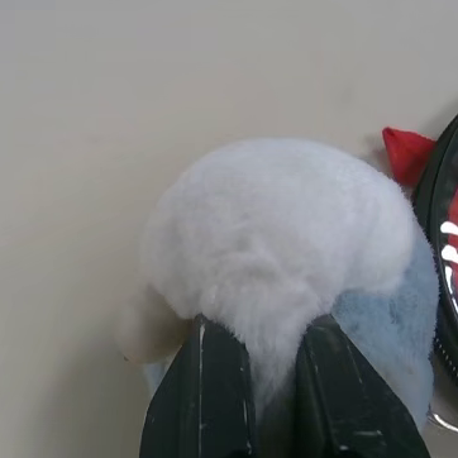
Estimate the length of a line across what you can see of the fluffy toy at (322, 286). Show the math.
Real size ≈ 6.9 cm
Endpoints: (137, 276), (438, 293)
Size in pixels = √((438 − 137)² + (293 − 276)²) = 301 px
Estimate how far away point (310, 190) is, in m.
0.09
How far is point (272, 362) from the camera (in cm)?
7.5
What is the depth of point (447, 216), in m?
0.19
